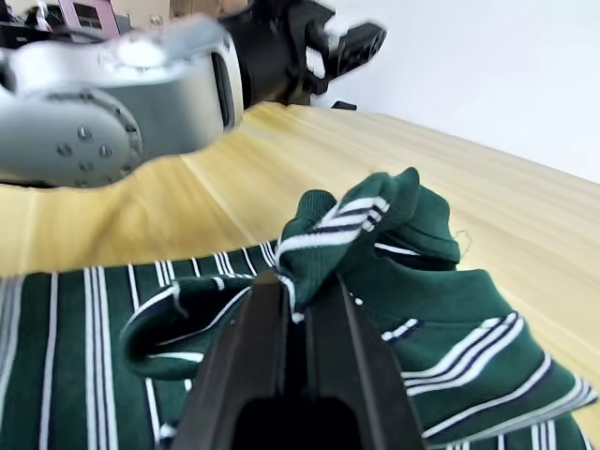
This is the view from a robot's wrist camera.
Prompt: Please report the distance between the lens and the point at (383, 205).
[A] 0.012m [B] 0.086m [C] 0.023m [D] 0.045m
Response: [B]

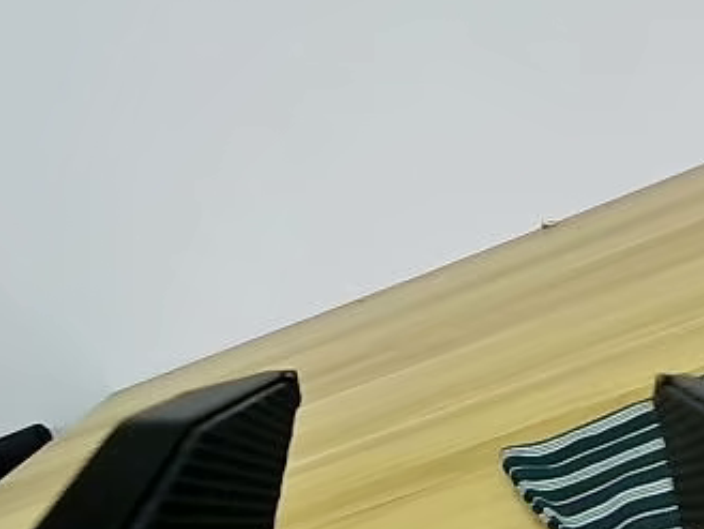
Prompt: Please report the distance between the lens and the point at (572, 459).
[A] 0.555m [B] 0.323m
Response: [B]

